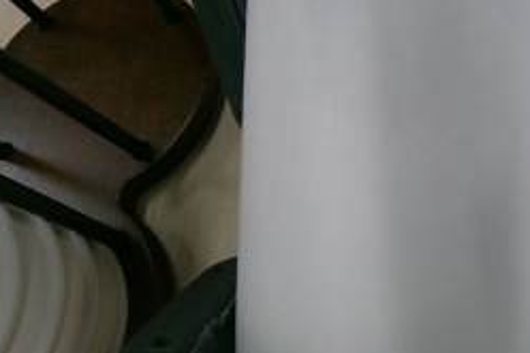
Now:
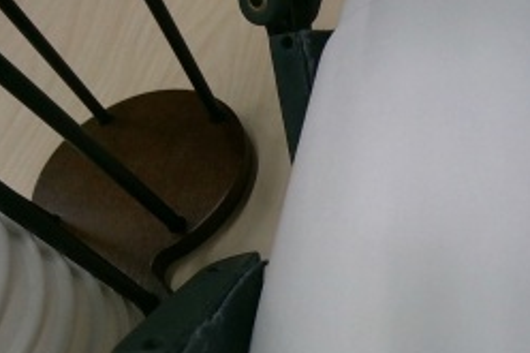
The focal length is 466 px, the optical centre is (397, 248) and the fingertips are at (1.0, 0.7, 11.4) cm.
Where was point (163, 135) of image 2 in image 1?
[114, 42]
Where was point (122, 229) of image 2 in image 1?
[82, 157]
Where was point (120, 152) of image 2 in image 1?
[68, 67]
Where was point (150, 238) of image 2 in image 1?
[114, 167]
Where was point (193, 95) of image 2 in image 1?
out of view
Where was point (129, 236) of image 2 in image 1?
[90, 164]
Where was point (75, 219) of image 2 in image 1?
[29, 146]
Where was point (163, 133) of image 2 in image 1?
[114, 39]
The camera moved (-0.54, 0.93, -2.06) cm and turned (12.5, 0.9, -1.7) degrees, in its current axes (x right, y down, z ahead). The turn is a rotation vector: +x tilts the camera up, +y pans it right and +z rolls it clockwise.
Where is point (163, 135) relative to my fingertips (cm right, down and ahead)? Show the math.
Match in image 1: (114, 42)
Lens distortion: small
With the camera's turn undone = (114, 42) rotated by (-12.5, -0.9, 1.7) degrees = (128, 145)
Disparity in x = 128 - 163 = -35 px
Pixels from centre = 128 - 397 = -269 px
Depth = (focal length * move right - pixels from centre * move ahead) / disparity = (466 * (-0.54) - (-269) * (-2.06)) / (-35) = (-251.64 - 554.14) / (-35) = -805.78 / (-35) = 23.0 cm
Right of the camera ≈ -11.7 cm
Down from the camera ≈ -5.6 cm
Offset = (right, down, depth) - fingertips = (-11.7, -5.6, 23.0) - (1.0, 0.7, 11.4) = (-12.7, -6.3, 11.6) cm
Between the fingers? no
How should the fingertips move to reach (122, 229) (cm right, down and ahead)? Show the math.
Match in image 1: (82, 157)
Lens distortion: small
With the camera's turn undone = (82, 157) rotated by (-12.5, -0.9, 1.7) degrees = (79, 250)
Disparity in x = 79 - 122 = -43 px
Pixels from centre = 79 - 397 = -318 px
Depth = (focal length * move right - pixels from centre * move ahead) / disparity = (466 * (-0.54) - (-318) * (-2.06)) / (-43) = (-251.64 - 655.08) / (-43) = -906.72 / (-43) = 21.1 cm
Right of the camera ≈ -12.6 cm
Down from the camera ≈ -0.9 cm
Offset = (right, down, depth) - fingertips = (-12.6, -0.9, 21.1) - (1.0, 0.7, 11.4) = (-13.6, -1.6, 9.7) cm
Between the fingers? no
